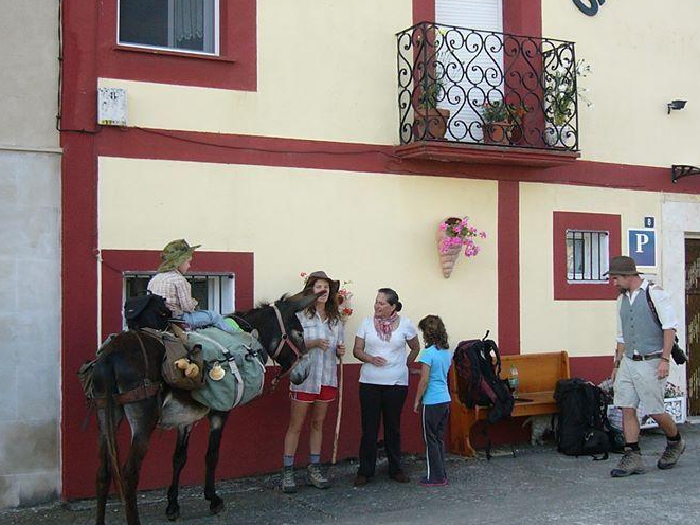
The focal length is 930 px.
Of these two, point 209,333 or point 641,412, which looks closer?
point 209,333

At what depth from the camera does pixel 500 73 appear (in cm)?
1007

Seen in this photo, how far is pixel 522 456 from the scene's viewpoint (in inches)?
375

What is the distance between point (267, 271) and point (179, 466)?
7.02ft

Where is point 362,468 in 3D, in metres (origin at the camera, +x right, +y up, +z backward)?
(0.11, -1.85, -8.35)

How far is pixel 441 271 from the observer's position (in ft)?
31.9

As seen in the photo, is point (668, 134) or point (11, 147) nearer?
point (11, 147)

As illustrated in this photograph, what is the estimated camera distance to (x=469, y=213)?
32.6 feet

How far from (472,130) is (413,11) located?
1.42 m

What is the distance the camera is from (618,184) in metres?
11.0

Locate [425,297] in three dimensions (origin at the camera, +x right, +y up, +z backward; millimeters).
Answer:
(777, -367, -9621)

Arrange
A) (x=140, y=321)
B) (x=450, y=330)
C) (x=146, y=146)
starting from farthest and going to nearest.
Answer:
1. (x=450, y=330)
2. (x=146, y=146)
3. (x=140, y=321)

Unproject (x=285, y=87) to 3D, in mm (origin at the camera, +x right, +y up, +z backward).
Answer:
(-623, 1689, -8934)

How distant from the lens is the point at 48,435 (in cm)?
772

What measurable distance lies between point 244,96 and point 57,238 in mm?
2184

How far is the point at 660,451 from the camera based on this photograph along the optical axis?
9916 mm

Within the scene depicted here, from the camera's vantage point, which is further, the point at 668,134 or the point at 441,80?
the point at 668,134

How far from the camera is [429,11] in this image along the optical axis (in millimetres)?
9808

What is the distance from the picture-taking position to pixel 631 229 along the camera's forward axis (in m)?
11.1

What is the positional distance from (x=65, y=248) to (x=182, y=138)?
144cm

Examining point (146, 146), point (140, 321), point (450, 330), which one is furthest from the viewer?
point (450, 330)

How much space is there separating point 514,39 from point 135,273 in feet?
16.4

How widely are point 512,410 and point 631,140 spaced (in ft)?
12.7
